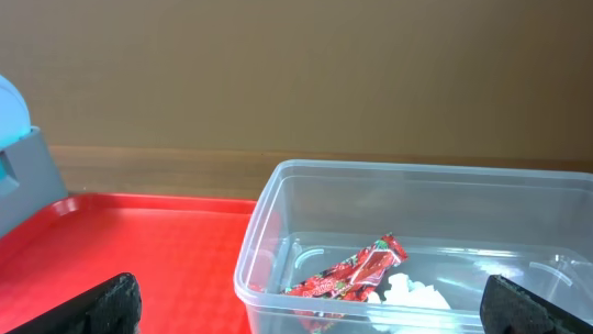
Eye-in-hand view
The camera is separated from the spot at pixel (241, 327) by 11.9 in.
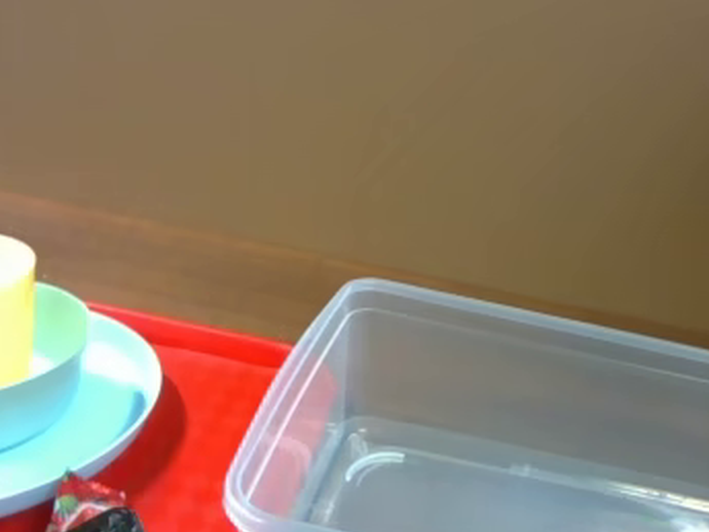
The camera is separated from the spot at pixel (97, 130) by 25.2 in.
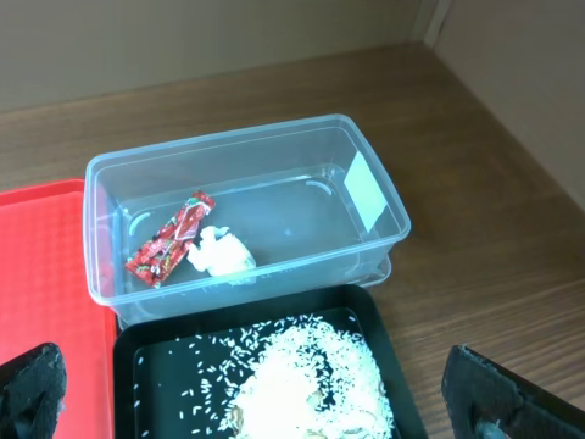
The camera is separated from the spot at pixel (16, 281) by 17.0 in.
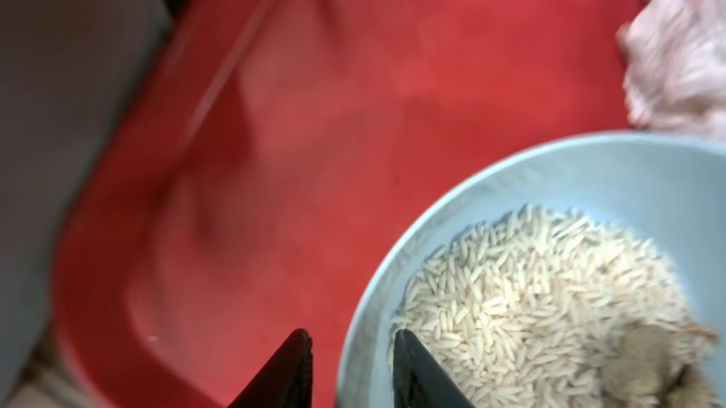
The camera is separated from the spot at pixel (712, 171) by 3.5 in.
